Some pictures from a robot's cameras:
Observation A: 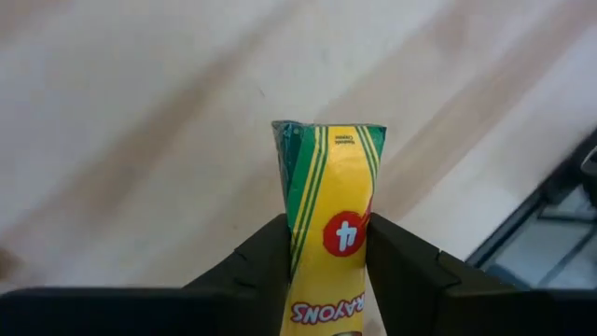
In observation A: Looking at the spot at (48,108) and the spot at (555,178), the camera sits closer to the spot at (48,108).
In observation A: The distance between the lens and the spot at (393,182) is 16.2 cm.
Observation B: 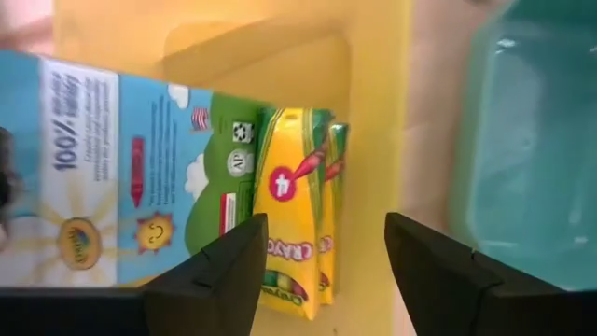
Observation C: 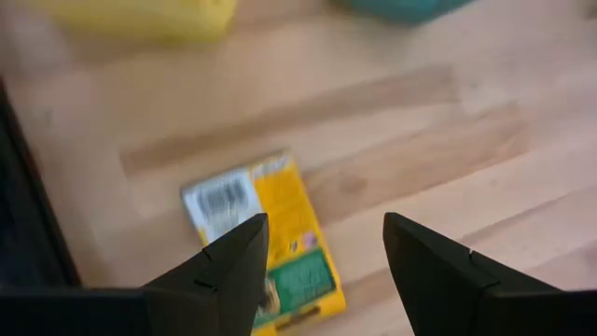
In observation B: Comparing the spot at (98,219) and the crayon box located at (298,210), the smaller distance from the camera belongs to the spot at (98,219).
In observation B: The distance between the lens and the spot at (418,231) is 8.8 cm.
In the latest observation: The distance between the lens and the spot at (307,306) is 19.8 cm.
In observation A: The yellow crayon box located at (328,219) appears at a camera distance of 8.6 cm.
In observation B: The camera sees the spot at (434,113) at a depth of 17.5 cm.
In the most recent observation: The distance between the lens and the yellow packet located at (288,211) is 19.3 cm.
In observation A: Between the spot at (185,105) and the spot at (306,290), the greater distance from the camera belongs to the spot at (185,105).
